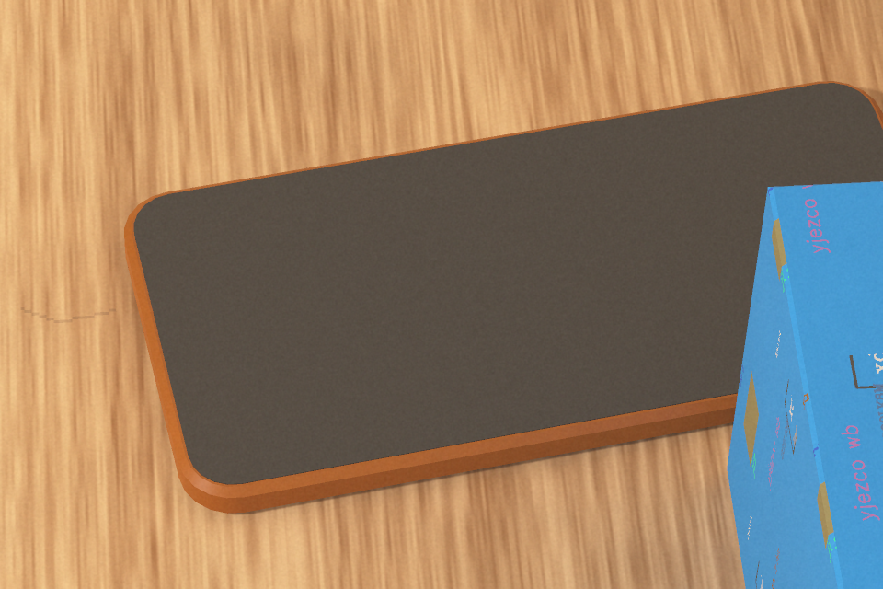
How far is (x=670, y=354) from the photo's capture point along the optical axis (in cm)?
71.9

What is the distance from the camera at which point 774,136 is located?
2.473ft

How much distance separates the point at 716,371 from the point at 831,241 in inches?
3.31

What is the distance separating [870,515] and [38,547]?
0.570 feet

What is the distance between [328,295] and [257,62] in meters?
0.070

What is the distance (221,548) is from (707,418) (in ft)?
0.316

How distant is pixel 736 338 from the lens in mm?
722

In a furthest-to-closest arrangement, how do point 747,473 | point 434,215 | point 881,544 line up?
point 434,215 > point 747,473 > point 881,544

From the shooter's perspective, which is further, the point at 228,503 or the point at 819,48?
the point at 819,48

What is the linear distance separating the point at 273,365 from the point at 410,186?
2.05 inches

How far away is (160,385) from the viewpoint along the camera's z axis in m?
0.714

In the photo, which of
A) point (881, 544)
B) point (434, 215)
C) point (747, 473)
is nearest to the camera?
point (881, 544)

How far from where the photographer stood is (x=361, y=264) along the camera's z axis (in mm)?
731

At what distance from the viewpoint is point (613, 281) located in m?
0.730

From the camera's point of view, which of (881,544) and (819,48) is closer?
(881,544)

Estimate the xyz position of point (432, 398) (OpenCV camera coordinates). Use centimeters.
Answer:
(-0.2, 2.0, 71.2)

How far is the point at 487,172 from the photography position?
0.746 m

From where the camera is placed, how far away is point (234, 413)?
70.8 cm

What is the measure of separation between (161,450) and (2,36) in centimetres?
11.1

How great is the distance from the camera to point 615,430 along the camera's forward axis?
0.711 m

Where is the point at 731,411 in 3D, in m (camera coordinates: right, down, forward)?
(0.056, 0.022, 0.715)

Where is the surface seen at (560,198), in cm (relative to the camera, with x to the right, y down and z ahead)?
(2.4, -1.9, 74.3)
